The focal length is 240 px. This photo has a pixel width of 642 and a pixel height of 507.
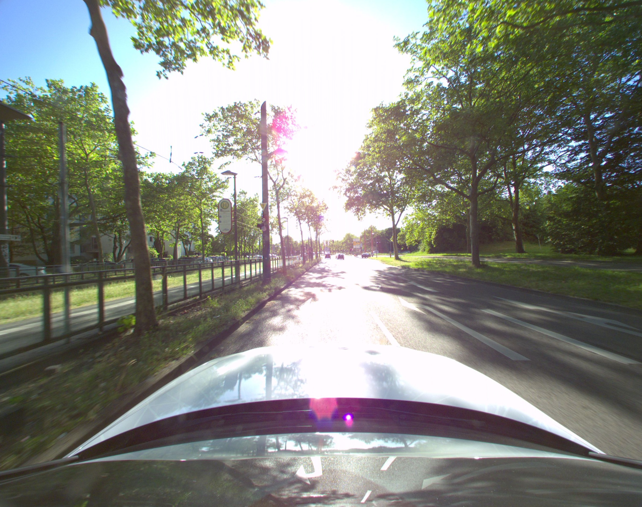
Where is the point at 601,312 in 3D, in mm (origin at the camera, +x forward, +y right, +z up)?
(5799, 6649, -1449)

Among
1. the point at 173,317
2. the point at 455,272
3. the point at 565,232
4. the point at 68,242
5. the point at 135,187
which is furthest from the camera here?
the point at 565,232

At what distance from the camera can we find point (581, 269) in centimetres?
1048

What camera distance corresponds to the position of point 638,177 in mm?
14582

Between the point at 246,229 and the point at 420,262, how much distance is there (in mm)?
45591

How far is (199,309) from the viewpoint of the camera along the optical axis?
19.1ft

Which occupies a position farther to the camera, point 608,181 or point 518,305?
point 608,181

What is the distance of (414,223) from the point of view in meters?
36.5

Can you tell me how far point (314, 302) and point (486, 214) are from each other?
69.3ft

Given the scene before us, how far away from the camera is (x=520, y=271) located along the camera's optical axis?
1189 centimetres

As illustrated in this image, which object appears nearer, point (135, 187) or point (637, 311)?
point (135, 187)

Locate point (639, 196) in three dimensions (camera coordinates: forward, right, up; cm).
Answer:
(1579, 2067, 361)

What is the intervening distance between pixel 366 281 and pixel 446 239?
115ft

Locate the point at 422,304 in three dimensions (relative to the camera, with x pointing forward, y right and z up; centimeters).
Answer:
(698, 283, -151)

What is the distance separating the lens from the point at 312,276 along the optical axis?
1604 centimetres

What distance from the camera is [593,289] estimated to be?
7.25 metres

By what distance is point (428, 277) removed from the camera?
14633mm

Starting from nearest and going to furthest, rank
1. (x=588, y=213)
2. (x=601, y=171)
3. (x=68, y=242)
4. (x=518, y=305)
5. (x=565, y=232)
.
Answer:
(x=68, y=242) < (x=518, y=305) < (x=601, y=171) < (x=588, y=213) < (x=565, y=232)

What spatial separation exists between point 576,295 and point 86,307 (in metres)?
13.1

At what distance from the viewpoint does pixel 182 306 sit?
5.60 meters

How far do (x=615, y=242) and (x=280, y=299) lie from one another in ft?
72.0

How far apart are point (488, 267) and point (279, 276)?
12622 mm

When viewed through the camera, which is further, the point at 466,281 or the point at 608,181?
the point at 608,181
